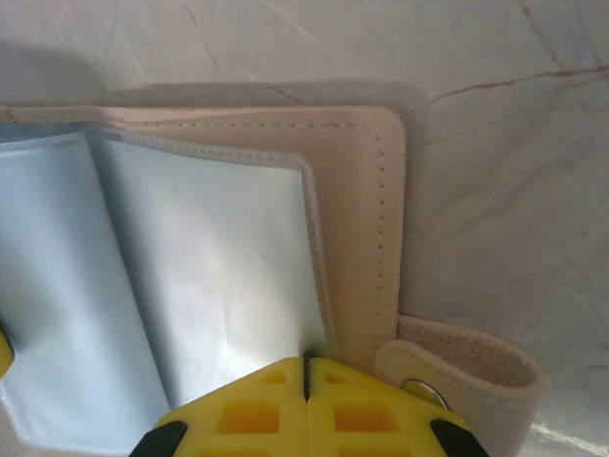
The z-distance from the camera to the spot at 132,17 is 3.0 inches.
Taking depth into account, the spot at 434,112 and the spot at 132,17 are 2.4 inches apart.
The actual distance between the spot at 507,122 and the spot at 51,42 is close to 3.9 inches.
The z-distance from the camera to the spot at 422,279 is 2.9 inches.
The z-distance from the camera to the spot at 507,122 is 2.3 inches.
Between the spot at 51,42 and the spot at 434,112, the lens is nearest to the spot at 434,112.
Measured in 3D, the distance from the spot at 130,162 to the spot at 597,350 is 4.0 inches.
